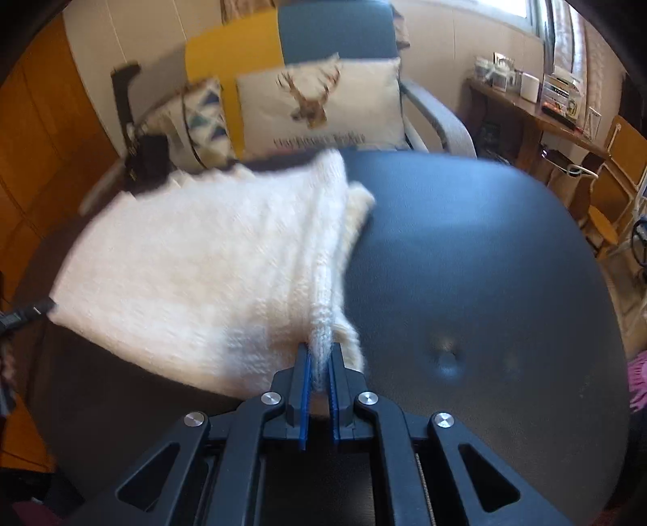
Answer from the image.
What is the distance between the camera and point column 422, row 181 (millimetres)? Answer: Approx. 236 millimetres
Please give distance of point column 422, row 181 from point column 440, row 302. In millimetres, please. Answer: Approx. 148 millimetres
Is it more than 100 millimetres from the camera to point column 269, row 295? Answer: Yes
